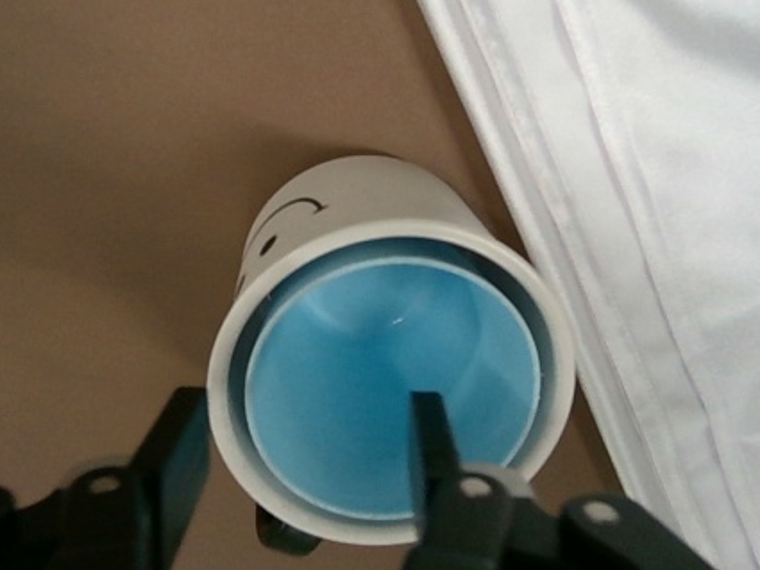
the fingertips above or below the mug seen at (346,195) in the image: below
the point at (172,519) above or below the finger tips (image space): below
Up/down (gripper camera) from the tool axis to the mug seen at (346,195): up
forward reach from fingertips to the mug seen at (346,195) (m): 0.039
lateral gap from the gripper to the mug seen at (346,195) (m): right: 0.009
